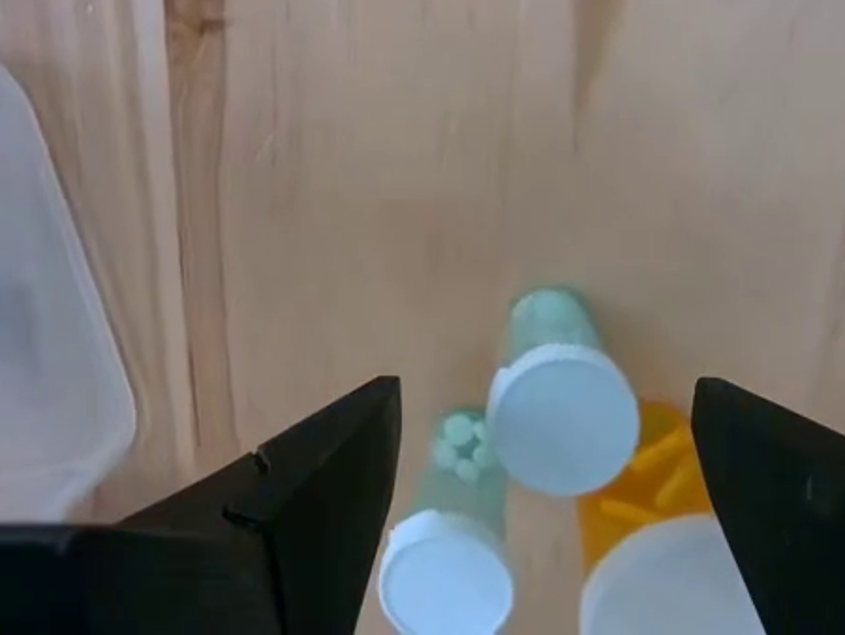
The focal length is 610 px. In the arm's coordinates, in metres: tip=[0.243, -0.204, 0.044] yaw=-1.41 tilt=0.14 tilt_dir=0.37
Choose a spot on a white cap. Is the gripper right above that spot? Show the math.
White cap: pixel (447, 588)
Spot straight below the gripper: (559, 407)
Gap right in the image ≈ -0.021 m
Gap up in the image ≈ -0.036 m
Image right, in the arm's axes = (cos(yaw), sin(yaw)) = (cos(-1.41), sin(-1.41)) = (0.160, -0.987)
Image up, in the arm's axes = (-sin(yaw), cos(yaw)) = (0.987, 0.160)
Move = gap right × image right + gap up × image up = -0.021 × (0.160, -0.987) + (-0.036) × (0.987, 0.160) = (-0.039, 0.015) m
Target = tip + move = (0.243, -0.204) + (-0.039, 0.015) = (0.204, -0.189) m
Distance to move = √((-0.039)² + 0.015²) = 0.042 m
Lined up (within 0.02 m)? 0.042 ≥ 0.02, so no
